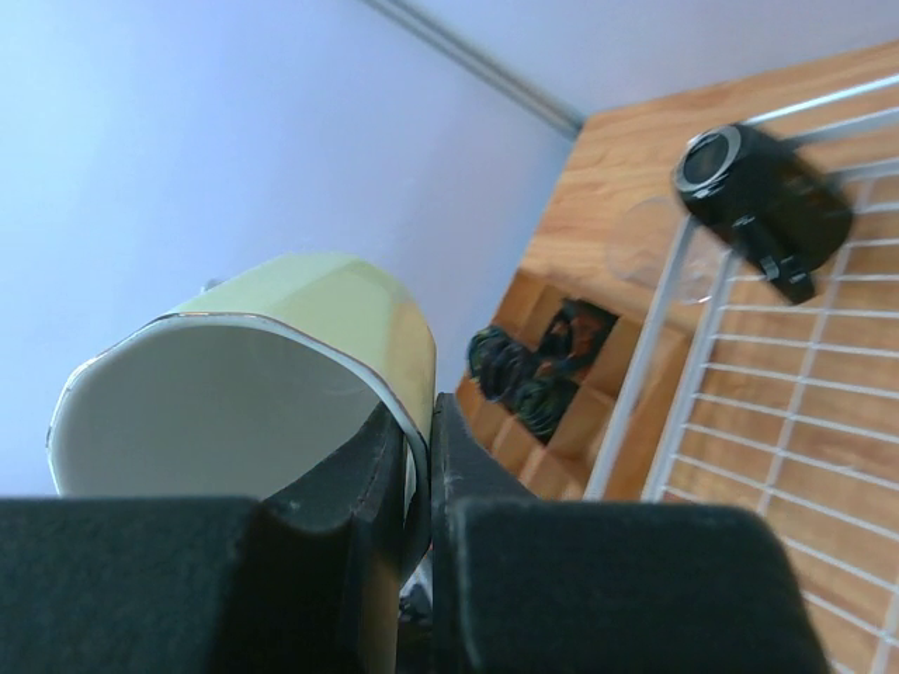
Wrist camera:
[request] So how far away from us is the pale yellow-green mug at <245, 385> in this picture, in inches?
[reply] 6.5 in
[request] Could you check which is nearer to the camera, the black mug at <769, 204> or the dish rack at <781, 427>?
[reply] The black mug
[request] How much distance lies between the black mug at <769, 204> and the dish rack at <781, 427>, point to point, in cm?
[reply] 17.8 cm
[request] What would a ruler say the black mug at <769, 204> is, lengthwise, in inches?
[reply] 4.9 in
